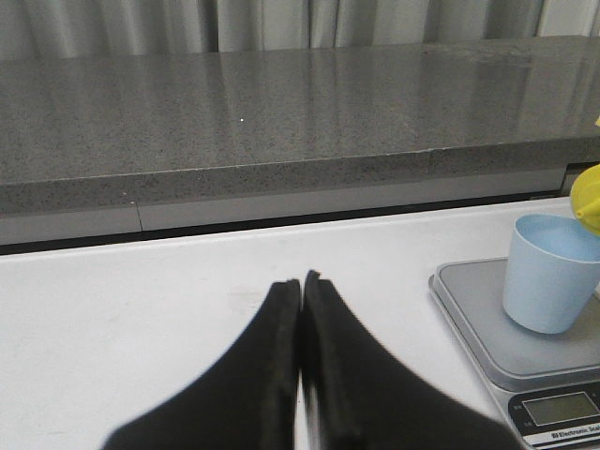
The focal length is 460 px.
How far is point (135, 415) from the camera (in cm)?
37.4
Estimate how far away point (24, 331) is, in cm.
45.9
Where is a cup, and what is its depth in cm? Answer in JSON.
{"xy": [553, 267], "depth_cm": 35.0}
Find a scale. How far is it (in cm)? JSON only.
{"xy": [540, 377], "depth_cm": 36.7}
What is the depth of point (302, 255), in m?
0.562
